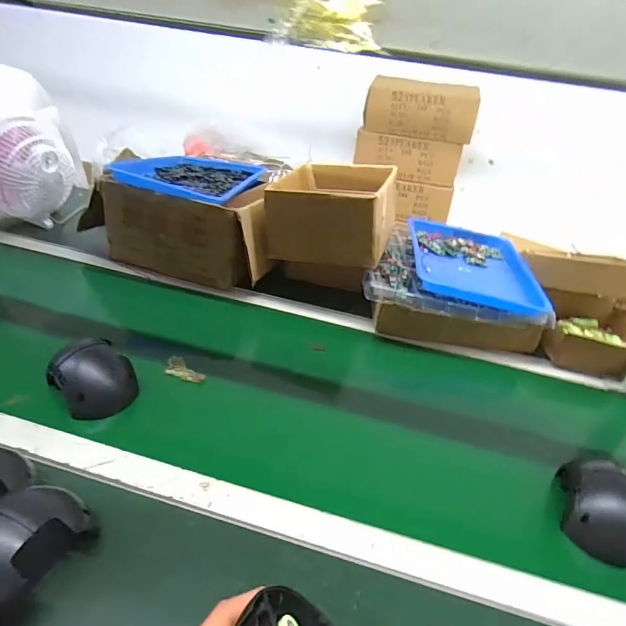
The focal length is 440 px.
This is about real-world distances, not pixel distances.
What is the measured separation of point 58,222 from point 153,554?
36.49 inches

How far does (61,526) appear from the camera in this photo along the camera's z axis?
399 mm

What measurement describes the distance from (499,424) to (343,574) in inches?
23.63

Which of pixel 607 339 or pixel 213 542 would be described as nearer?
pixel 213 542

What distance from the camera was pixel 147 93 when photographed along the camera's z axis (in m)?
2.025

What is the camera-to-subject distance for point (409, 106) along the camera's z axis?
6.190 feet

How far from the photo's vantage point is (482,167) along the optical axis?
226.8cm

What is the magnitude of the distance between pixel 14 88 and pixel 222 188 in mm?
871

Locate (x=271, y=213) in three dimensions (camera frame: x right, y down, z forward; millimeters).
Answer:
(-80, -191, 850)

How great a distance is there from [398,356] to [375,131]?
1373 mm

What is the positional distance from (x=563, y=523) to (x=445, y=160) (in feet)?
5.688

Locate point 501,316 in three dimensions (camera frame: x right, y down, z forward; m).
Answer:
(0.337, 0.006, 0.790)

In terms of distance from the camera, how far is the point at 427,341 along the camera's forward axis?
2.751 feet

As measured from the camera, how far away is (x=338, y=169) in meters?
1.079

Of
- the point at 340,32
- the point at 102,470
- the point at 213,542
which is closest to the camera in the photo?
the point at 340,32

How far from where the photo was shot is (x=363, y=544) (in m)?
0.467

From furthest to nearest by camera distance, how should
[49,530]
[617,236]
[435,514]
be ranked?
1. [617,236]
2. [435,514]
3. [49,530]

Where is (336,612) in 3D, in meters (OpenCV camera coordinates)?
(0.022, 0.278, 0.410)

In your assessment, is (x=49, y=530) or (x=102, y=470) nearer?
(x=49, y=530)

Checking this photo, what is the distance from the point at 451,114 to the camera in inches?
73.52

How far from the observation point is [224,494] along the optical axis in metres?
0.498

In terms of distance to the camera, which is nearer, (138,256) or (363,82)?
(138,256)

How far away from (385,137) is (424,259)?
124.6cm
